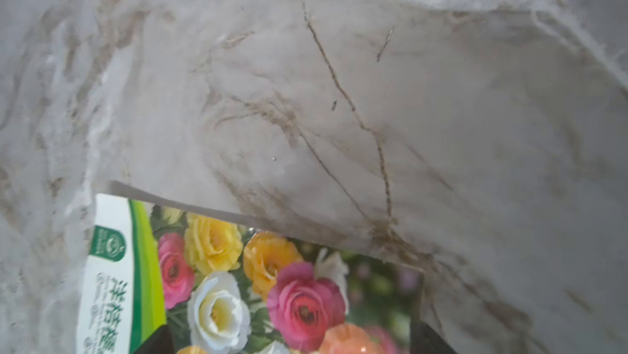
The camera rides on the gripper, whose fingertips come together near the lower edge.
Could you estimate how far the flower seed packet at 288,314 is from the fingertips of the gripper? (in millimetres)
roughly 31 mm
